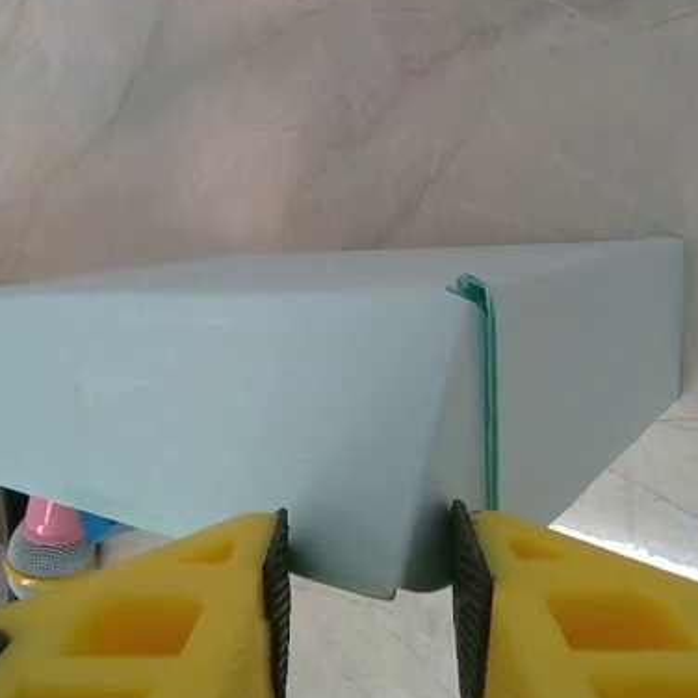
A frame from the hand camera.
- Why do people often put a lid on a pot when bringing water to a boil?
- A lid keeps heat in, so the water boils sooner.
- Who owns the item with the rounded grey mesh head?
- Can't tell from the photo.
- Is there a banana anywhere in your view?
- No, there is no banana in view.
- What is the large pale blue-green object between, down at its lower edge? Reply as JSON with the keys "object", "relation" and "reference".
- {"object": "large pale blue-green object", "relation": "between", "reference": "your gripper fingers"}
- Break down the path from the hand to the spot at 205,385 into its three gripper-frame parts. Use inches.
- Go 1.1 in to the left, 0.2 in up and 1.2 in forward.
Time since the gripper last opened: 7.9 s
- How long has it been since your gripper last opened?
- It has been 7.9 s since the gripper last opened.
